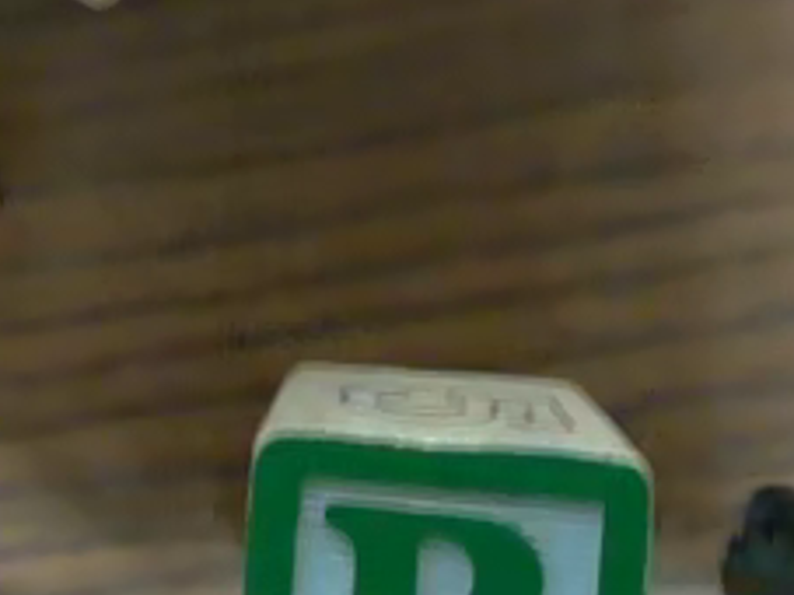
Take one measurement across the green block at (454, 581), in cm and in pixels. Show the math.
Physical size ≈ 2.9 cm
Edges: (249, 571), (644, 592)
Apparent size = sqrt((644 - 249)^2 + (592 - 571)^2) = 396 px
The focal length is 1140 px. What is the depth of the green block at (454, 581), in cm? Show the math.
Distance = focal length * physical size / apparent size = 1140 * 2.9 / 396 = 8.3 cm
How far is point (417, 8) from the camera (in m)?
0.12
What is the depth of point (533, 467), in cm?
8.5
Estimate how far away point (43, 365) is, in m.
0.12
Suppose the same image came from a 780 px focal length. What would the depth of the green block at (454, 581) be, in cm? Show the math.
Distance = focal length * physical size / apparent size = 780 * 2.9 / 396 = 5.7 cm
